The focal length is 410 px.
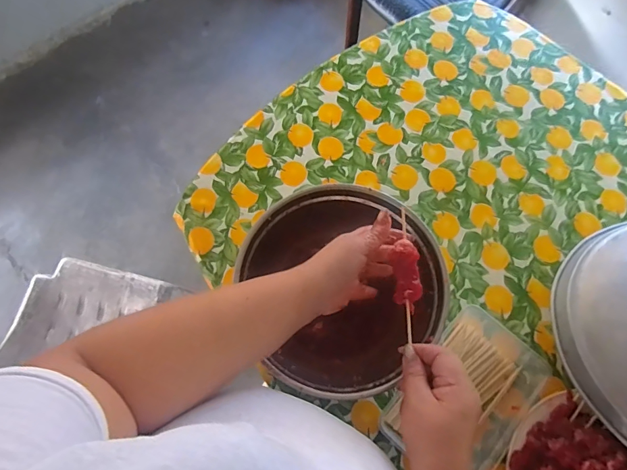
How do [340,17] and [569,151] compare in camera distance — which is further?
[340,17]

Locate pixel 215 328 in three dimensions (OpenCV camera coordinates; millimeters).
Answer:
(-88, 83, 362)

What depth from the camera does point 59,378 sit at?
11.28 inches

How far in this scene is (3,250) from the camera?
1.464 metres

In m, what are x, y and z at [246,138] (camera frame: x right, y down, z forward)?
(-0.123, -0.179, 0.753)

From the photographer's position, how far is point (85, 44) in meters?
1.694

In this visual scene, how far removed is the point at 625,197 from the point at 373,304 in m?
0.510

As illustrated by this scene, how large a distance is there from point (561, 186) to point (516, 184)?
8.2 centimetres

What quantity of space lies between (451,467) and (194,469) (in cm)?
25.3

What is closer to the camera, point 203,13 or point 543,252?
point 543,252

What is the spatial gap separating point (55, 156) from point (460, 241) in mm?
1545

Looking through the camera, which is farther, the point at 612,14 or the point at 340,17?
the point at 340,17

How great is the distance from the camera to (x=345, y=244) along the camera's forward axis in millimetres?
423

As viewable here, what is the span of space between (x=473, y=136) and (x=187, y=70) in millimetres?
1272

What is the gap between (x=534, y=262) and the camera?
69.2cm

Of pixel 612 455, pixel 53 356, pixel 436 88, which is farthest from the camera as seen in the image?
pixel 436 88

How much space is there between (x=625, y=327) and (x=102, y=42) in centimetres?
196.3

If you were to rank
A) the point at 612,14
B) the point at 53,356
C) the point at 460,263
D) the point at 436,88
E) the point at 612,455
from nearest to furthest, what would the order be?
the point at 53,356 → the point at 612,455 → the point at 460,263 → the point at 436,88 → the point at 612,14

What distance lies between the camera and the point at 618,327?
1.665 feet

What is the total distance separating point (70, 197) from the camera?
153.8 centimetres

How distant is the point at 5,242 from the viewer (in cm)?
147.2

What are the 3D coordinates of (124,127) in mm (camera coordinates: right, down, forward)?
(-735, -417, 1581)

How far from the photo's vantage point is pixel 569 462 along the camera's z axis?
0.523 m
